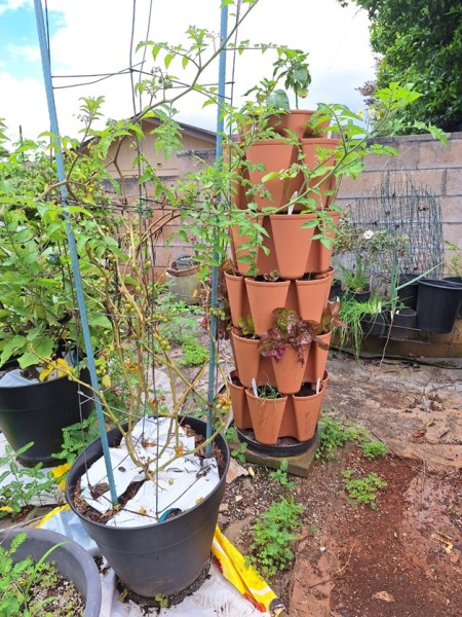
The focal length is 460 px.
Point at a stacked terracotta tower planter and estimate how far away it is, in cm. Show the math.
Position in the image: (280, 292)
Endpoints: (274, 452), (299, 113)
Size in the image = √((299 − 274)² + (452 − 113)²) = 340 px
Real size ≈ 127.8 cm
Distance = focal length × real size / size in the image = 460 × 127.8 / 340 = 172.9 cm
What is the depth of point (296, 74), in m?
1.519
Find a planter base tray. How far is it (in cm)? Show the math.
Position in the image: (277, 447)
Endpoints: (239, 440), (308, 448)
Size in the image = √((308 − 239)² + (448 − 440)²) = 69 px
Real size ≈ 28.5 cm
Distance = focal length × real size / size in the image = 460 × 28.5 / 69 = 190.0 cm
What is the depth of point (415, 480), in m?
1.829
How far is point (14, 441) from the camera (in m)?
1.765
